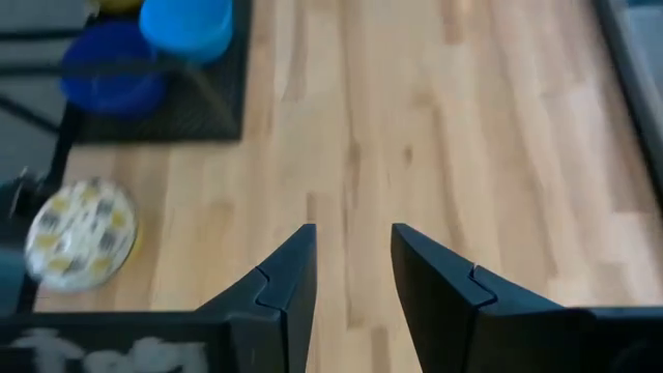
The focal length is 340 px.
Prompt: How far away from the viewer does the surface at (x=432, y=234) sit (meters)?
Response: 0.389 meters

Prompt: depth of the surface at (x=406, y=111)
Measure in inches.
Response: 17.3 inches

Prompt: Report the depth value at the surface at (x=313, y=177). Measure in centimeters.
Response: 41.8 centimeters

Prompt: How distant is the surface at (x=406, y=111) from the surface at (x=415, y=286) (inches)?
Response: 15.0 inches

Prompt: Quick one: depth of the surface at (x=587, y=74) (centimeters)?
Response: 44.1 centimeters

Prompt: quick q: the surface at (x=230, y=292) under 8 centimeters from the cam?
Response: yep

